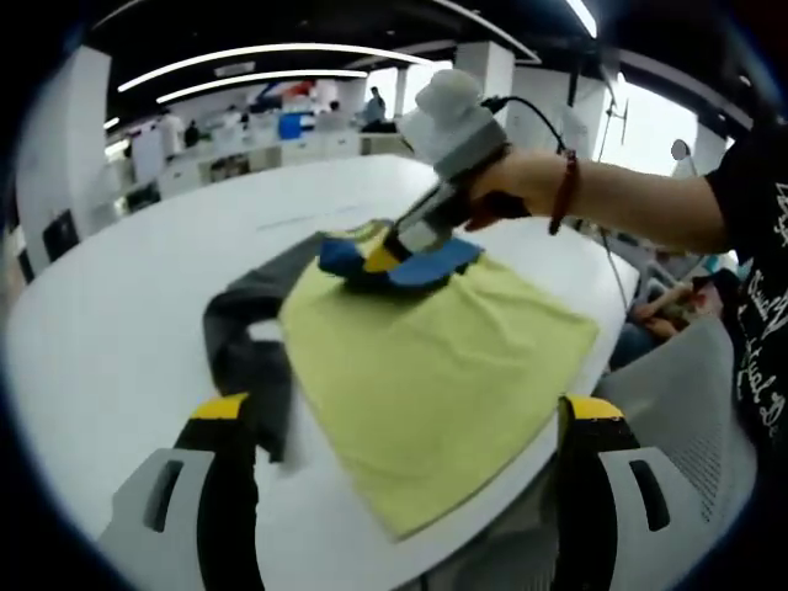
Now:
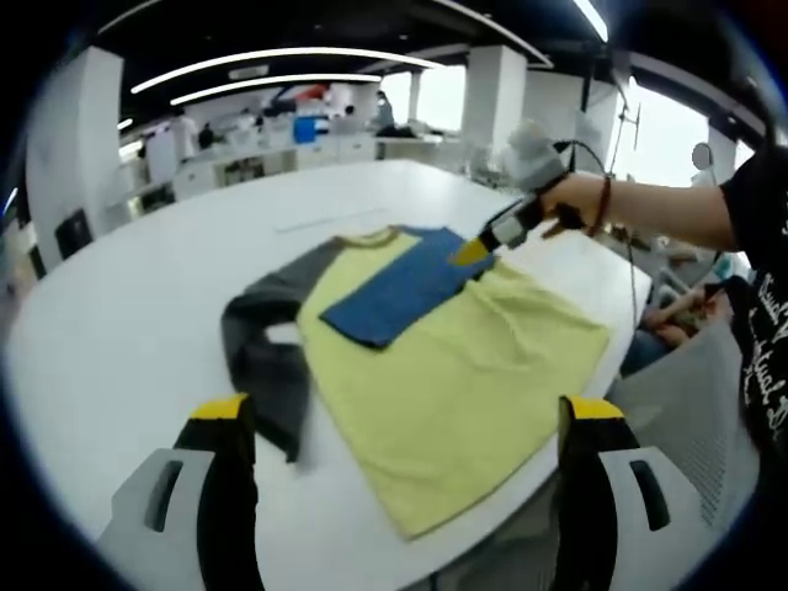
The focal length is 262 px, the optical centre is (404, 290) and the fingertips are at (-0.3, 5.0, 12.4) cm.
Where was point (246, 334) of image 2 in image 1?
[228, 332]
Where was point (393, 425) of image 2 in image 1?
[377, 422]
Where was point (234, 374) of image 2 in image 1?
[216, 374]
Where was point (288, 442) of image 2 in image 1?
[272, 441]
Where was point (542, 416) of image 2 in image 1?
[528, 412]
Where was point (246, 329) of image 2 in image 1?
[228, 327]
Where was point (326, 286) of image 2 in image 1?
[308, 282]
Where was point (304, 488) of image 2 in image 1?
[291, 487]
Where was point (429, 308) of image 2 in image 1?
[413, 302]
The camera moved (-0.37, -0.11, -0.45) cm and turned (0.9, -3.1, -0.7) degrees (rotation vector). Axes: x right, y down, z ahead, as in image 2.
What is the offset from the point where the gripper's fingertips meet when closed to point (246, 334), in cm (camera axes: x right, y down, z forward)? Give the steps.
In image 1: (228, 332)
Lens distortion: too large to triangulate
Estimated depth ≈ 23.7 cm
Right of the camera ≈ -16.5 cm
Down from the camera ≈ 4.6 cm
Offset = (right, down, depth) − fingertips = (-16.5, 4.6, 23.7) − (-0.3, 5.0, 12.4) = (-16.2, -0.4, 11.3) cm
If I closed now, would that point be between the fingertips? no
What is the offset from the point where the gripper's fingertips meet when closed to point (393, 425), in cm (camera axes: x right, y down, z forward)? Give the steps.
In image 1: (377, 422)
Lens distortion: small
With the camera's turn undone = (377, 422) rotated by (-0.9, 3.1, 0.7) degrees = (389, 426)
Parallax in x = 389 − 393 = -4 px, too small to triangulate
Estimated depth ≈ 20.1 cm
Right of the camera ≈ -0.9 cm
Down from the camera ≈ 11.5 cm
Offset = (right, down, depth) − fingertips = (-0.9, 11.5, 20.1) − (-0.3, 5.0, 12.4) = (-0.6, 6.5, 7.7) cm
If I closed now, would that point be between the fingertips? no
